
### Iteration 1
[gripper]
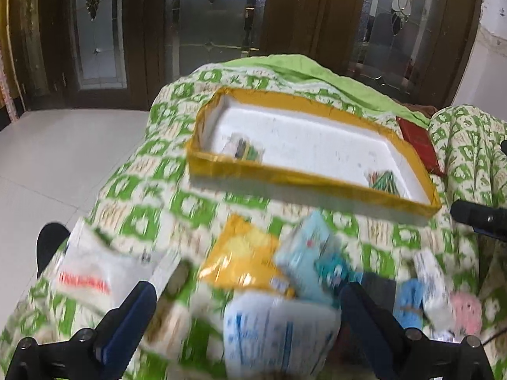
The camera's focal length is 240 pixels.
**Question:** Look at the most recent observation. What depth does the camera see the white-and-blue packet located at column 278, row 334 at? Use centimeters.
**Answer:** about 13.2 cm


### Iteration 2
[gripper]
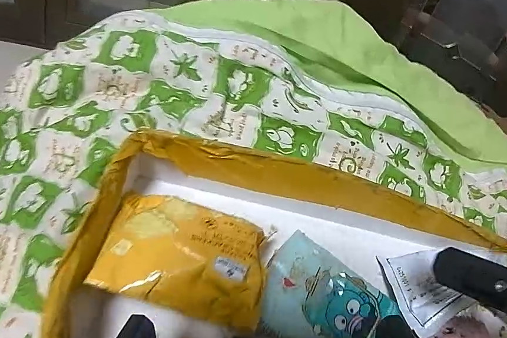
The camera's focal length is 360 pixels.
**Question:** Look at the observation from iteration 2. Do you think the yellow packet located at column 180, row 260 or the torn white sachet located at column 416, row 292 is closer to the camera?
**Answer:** the yellow packet

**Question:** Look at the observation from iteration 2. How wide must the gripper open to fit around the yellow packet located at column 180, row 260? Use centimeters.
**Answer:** about 7.0 cm

